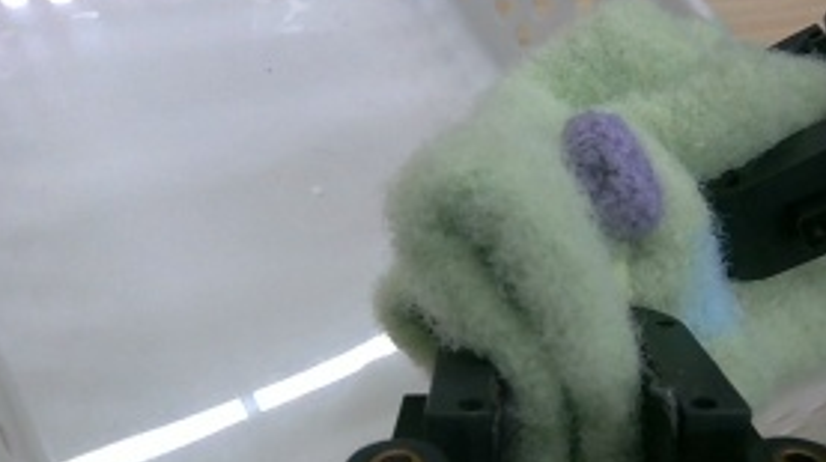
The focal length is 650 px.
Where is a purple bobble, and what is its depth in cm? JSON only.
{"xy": [609, 165], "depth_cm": 8.4}
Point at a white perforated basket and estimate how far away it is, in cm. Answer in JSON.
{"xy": [156, 111], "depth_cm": 20.2}
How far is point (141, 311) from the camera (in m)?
0.177
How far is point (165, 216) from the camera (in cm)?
19.0
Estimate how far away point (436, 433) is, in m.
0.073
